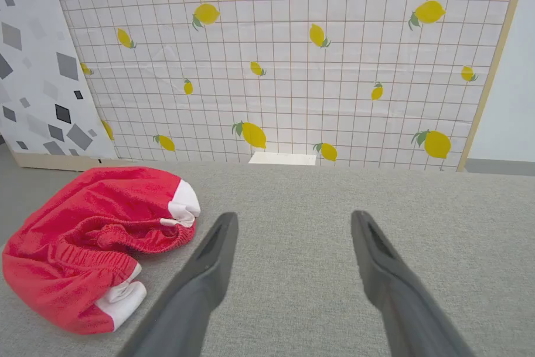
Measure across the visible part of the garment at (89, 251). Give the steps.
Physical size ≈ 15.8 cm
Opposite edges: (40, 314), (155, 169)
Apparent size = sqrt((155 - 40)^2 + (314 - 169)^2) = 185 px
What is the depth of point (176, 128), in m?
0.91
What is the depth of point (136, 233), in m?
0.27
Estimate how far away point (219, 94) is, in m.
0.82
